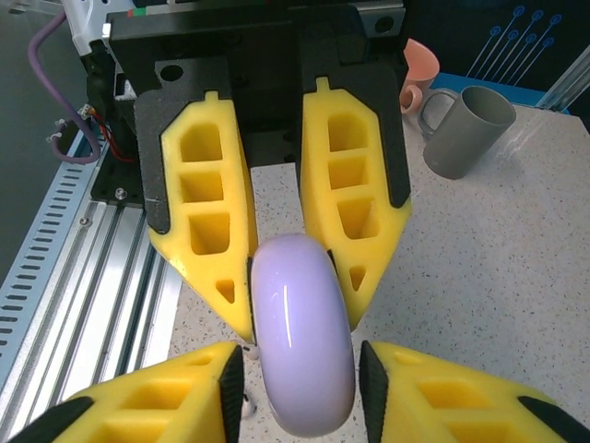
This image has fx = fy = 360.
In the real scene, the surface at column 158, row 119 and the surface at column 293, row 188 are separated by 387 millimetres, point to point.
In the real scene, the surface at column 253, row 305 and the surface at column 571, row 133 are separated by 832 millimetres, point to point.
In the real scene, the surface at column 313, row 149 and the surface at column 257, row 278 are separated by 40 millimetres, point to point.
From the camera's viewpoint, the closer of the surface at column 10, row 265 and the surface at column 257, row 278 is the surface at column 257, row 278.
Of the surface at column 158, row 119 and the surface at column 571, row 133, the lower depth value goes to the surface at column 158, row 119.
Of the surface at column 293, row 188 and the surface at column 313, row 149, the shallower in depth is the surface at column 313, row 149.
